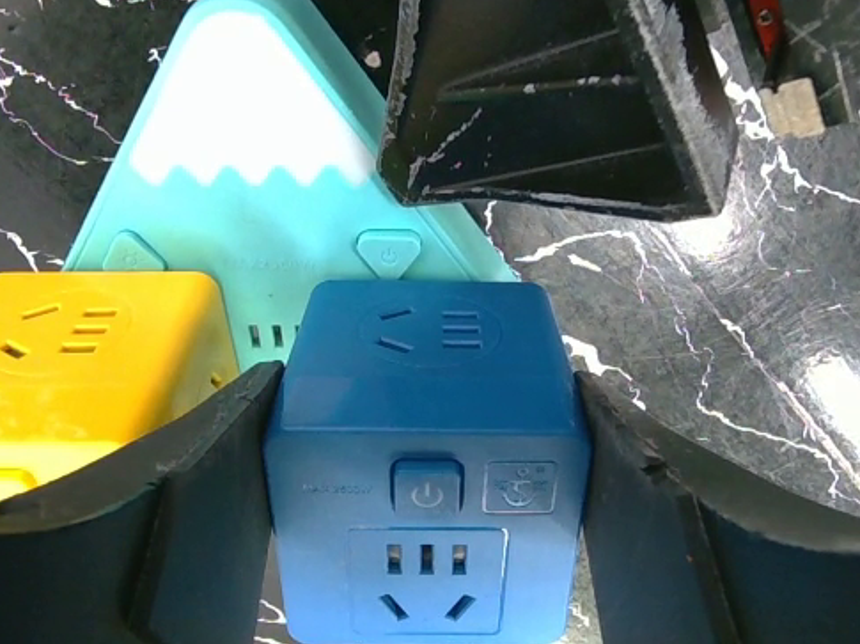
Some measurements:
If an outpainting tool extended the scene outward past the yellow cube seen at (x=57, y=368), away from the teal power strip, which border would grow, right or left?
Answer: left
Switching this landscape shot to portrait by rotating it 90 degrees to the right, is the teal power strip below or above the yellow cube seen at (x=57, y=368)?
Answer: below
